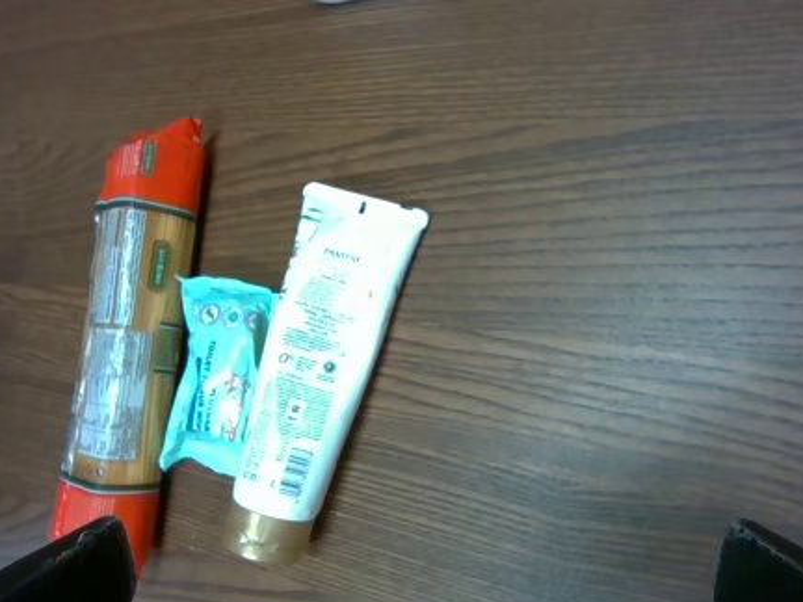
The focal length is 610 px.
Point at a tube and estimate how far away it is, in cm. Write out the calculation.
Pixel: (359, 233)
Endpoints: (273, 562), (368, 196)
Size in the image = sqrt((368 - 273)**2 + (562 - 196)**2) = 378 px
True size ~ 21.1 cm
Distance = focal length * true size / size in the image = 610 * 21.1 / 378 = 34.1 cm
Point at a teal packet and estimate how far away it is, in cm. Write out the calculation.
Pixel: (227, 303)
Endpoints: (207, 466), (229, 280)
Size in the image = sqrt((229 - 207)**2 + (466 - 280)**2) = 187 px
True size ~ 11.7 cm
Distance = focal length * true size / size in the image = 610 * 11.7 / 187 = 38.2 cm
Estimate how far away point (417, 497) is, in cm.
33.9
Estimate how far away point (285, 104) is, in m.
0.41
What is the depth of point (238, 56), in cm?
43.1
